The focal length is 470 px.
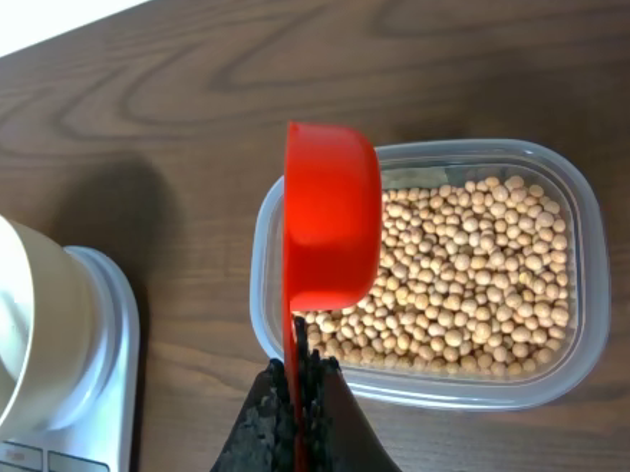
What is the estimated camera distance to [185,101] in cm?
38.9

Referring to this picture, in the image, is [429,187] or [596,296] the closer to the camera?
[596,296]

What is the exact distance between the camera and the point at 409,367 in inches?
8.80

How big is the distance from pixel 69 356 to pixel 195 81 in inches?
9.39

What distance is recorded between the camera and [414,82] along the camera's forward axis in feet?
1.028

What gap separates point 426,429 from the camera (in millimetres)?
269

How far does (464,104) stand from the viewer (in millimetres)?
298

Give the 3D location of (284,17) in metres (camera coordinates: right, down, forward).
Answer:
(-0.024, -0.172, 0.365)

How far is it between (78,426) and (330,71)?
32.7 centimetres

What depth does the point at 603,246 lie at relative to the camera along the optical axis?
0.195 meters

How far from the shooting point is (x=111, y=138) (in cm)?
41.7

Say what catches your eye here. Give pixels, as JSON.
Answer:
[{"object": "clear tub", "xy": [590, 289]}]

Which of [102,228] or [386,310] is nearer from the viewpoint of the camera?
[386,310]

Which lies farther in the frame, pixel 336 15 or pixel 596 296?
pixel 336 15

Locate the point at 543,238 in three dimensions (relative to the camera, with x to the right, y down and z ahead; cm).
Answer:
(10.2, 0.1, 21.6)

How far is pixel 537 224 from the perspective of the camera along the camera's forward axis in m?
0.219

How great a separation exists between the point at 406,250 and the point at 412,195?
1.19 inches

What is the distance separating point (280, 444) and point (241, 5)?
0.392m
